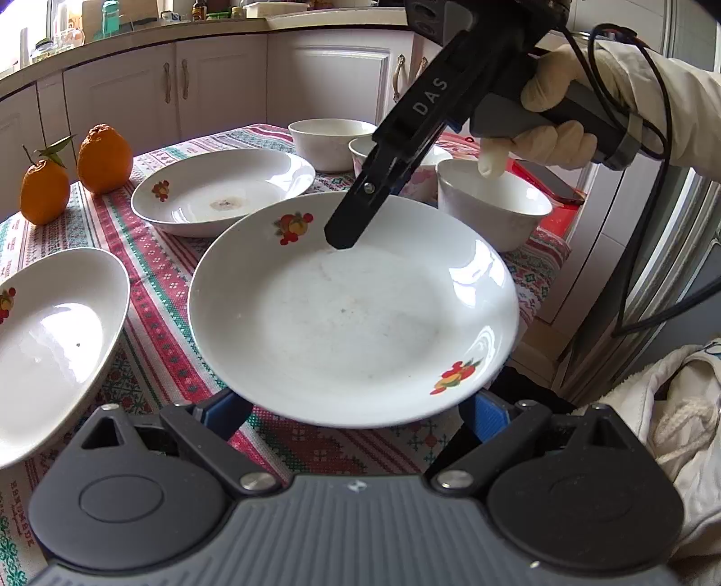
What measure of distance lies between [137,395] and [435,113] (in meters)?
0.201

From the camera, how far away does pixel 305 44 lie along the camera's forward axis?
868 mm

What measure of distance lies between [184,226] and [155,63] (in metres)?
0.973

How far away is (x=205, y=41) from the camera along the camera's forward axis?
2.540 feet

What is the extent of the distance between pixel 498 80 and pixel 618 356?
61.7cm

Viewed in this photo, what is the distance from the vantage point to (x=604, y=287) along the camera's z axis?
2.287 ft

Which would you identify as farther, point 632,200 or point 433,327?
point 632,200

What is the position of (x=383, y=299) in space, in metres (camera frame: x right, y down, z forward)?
(0.015, -0.002, 0.195)

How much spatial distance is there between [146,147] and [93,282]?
97.1cm

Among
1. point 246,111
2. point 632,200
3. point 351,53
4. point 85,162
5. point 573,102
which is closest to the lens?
point 573,102

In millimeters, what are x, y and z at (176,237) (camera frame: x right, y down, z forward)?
(-159, -58, 262)

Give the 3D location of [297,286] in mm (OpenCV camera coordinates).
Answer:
(-36, -10, 200)

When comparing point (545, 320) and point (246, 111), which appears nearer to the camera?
point (545, 320)

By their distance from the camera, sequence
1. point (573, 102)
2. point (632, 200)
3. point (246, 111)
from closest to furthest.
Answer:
1. point (573, 102)
2. point (632, 200)
3. point (246, 111)

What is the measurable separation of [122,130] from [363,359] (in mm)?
1096

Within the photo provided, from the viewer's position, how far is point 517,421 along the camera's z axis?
0.081m

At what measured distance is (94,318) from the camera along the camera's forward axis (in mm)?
176

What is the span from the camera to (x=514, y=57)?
0.461ft

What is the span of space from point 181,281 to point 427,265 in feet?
0.570

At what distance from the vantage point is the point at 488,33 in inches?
4.47

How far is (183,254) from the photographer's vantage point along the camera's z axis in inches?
9.57

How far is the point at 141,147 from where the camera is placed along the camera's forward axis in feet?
2.762

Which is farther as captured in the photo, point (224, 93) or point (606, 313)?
point (224, 93)
